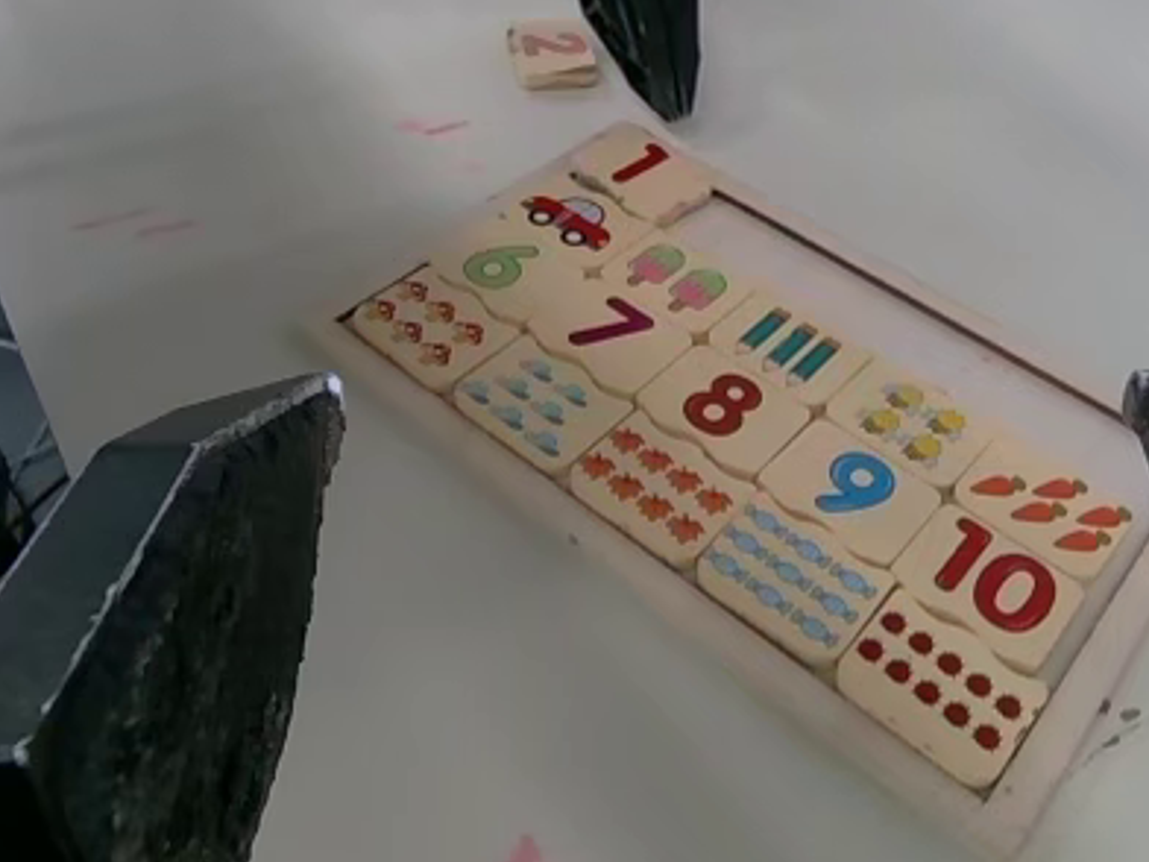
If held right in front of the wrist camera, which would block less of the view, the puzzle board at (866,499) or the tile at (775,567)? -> The tile
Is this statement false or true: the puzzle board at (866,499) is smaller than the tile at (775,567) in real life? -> False
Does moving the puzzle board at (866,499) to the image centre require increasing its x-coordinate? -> No
